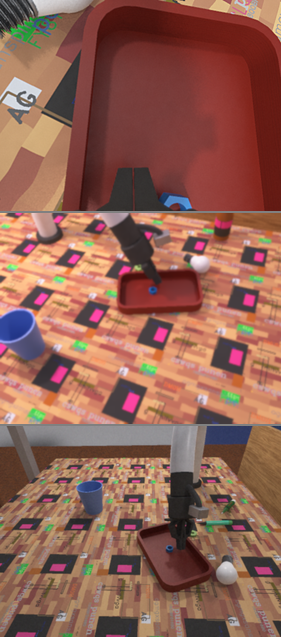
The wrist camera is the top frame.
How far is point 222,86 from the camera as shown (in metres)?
0.147

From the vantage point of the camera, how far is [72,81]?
0.126 metres

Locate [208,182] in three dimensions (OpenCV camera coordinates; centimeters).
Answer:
(4.4, 5.0, 12.8)

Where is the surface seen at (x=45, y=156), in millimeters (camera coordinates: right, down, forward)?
(-57, 30, 112)

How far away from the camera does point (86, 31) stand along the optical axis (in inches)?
4.19

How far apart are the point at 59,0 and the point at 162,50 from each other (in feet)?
0.245

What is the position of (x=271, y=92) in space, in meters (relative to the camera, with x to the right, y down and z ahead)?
(0.089, -0.009, 0.135)

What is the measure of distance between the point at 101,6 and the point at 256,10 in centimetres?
14.6

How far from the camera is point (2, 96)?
0.373 ft

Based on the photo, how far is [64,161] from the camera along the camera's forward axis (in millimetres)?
114

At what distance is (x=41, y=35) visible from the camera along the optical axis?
128mm

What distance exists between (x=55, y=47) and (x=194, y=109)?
0.105 m

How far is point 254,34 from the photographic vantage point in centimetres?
13.9

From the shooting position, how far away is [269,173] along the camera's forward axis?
13.1cm

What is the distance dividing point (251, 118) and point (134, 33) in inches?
4.21

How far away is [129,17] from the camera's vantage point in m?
0.127

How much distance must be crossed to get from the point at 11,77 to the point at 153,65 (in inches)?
3.70

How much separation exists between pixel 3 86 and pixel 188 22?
0.126 m
